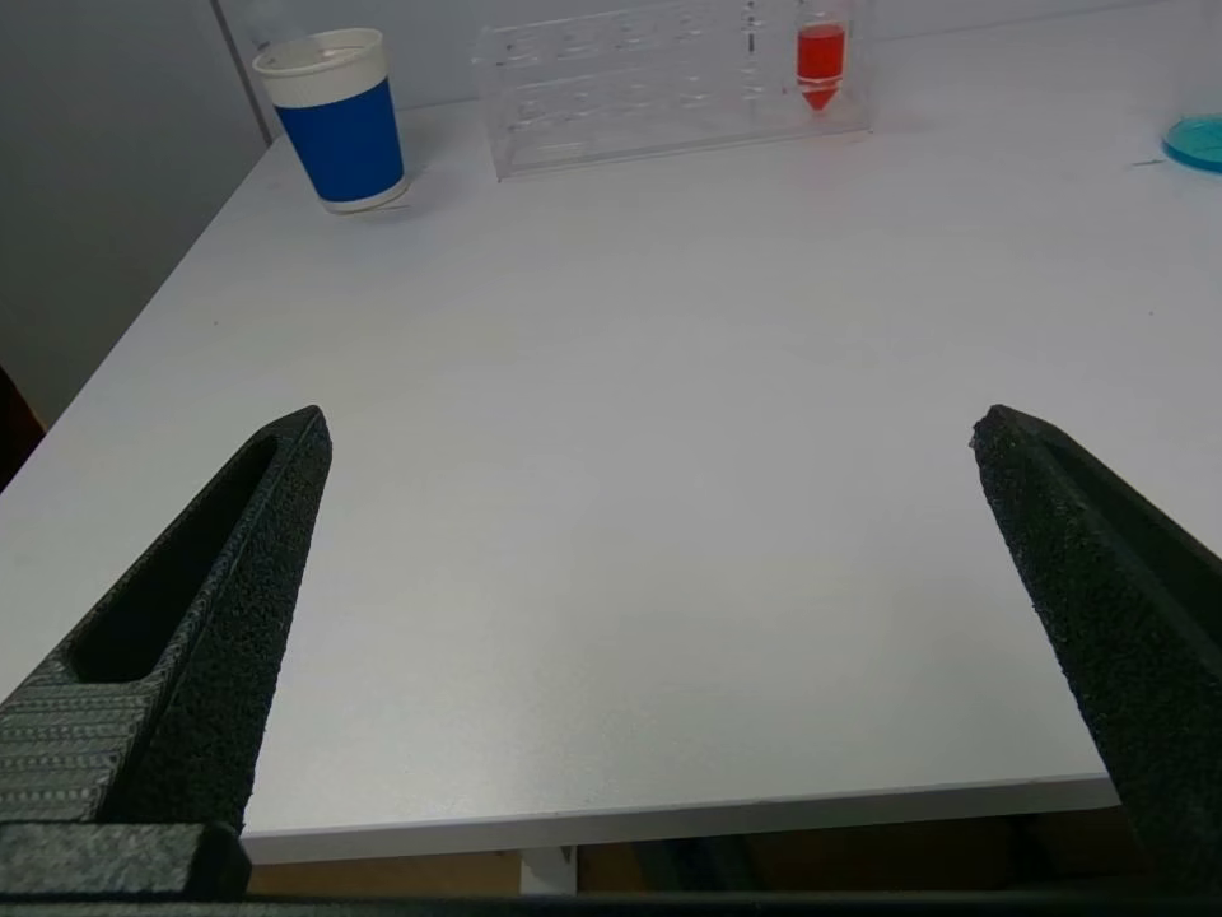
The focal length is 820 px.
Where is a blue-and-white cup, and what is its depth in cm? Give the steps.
Location: (323, 71)
Edges: (287, 131), (393, 112)
Span in the image = √((393 - 287)² + (131 - 112)²) = 108 px
Actual span ≈ 6.5 cm
Depth = focal length × actual span / span in the image = 820 × 6.5 / 108 = 49.4 cm
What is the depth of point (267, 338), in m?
0.423
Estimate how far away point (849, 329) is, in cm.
35.7
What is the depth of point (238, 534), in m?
0.092
